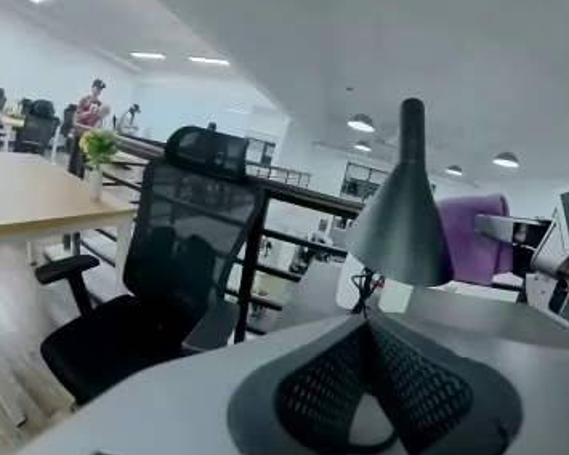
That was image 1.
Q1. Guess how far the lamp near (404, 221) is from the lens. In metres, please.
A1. Around 0.24 metres.

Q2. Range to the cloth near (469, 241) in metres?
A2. Around 0.26 metres.

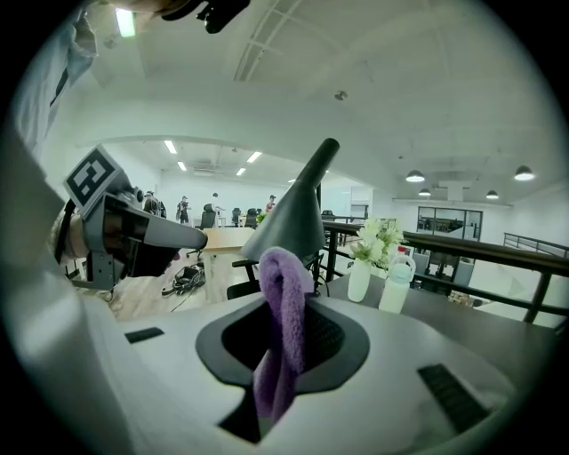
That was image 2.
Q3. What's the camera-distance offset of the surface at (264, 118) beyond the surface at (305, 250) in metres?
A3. Around 1.78 metres.

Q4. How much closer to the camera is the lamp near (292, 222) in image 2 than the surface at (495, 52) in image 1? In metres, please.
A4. 1.61 metres.

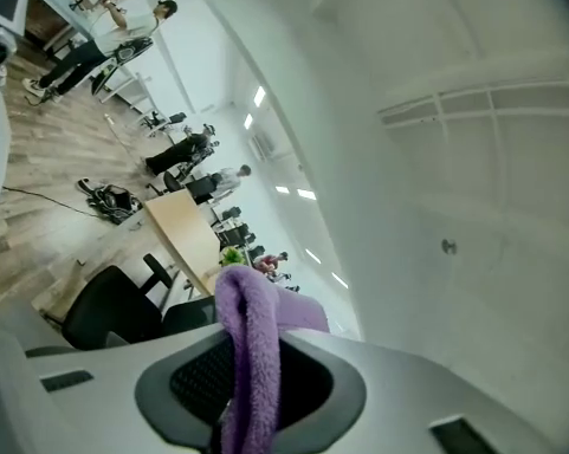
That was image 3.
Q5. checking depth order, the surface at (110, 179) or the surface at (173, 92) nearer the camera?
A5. The surface at (110, 179).

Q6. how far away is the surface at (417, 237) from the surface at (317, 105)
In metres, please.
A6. Around 2.34 metres.

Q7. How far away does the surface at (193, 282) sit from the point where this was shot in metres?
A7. Around 1.06 metres.

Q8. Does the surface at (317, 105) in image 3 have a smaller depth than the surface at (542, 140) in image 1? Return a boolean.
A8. True

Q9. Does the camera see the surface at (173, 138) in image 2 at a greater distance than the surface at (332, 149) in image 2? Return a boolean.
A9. True

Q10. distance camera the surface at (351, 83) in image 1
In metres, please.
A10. Around 4.11 metres.

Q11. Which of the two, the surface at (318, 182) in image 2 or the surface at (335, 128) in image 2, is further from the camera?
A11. The surface at (335, 128) in image 2.

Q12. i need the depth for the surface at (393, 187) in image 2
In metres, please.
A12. Around 4.71 metres.

